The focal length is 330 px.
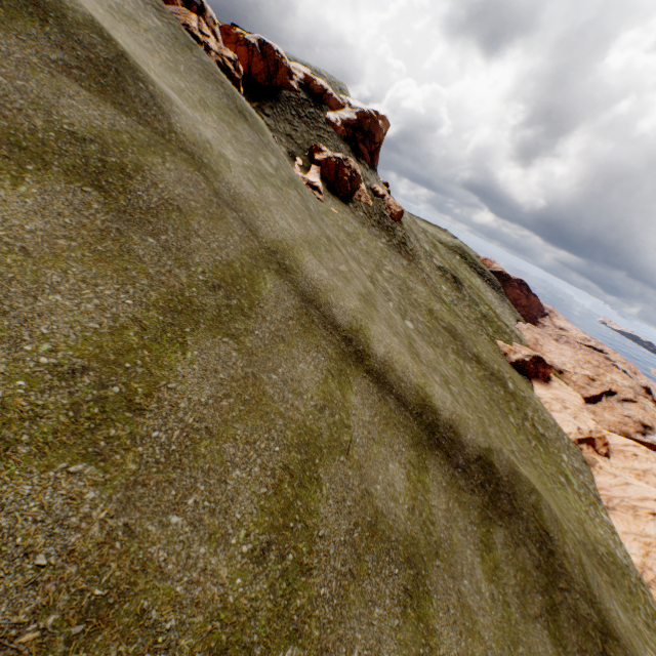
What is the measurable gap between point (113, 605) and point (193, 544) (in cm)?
91

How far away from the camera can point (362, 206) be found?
34875mm

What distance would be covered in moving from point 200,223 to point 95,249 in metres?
2.34

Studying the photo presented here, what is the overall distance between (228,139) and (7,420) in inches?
479

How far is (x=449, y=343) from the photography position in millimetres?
27703

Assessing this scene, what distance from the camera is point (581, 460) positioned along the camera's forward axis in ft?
104

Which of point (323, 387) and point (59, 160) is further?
point (323, 387)

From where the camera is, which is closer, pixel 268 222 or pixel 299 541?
pixel 299 541

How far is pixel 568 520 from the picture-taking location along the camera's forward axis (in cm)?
1828

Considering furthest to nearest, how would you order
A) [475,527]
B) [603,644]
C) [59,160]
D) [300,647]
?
1. [603,644]
2. [475,527]
3. [59,160]
4. [300,647]

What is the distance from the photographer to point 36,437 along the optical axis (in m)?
3.26

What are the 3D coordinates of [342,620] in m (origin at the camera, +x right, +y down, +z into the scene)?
(0.22, 4.28, 4.79)

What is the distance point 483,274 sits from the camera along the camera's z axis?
251ft

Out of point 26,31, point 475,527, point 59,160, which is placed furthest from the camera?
point 475,527

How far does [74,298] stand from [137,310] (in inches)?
31.9

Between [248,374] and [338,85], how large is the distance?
47.6 meters

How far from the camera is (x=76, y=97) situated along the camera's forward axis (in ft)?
20.6

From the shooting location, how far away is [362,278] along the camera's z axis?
18719 millimetres

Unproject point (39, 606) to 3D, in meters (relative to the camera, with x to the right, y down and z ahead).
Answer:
(-2.36, 2.28, 2.68)

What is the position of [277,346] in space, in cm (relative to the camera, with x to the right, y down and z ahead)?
(-109, 41, 707)

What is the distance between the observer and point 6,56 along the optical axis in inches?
222

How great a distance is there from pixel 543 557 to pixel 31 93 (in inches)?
692

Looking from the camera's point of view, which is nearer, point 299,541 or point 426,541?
point 299,541
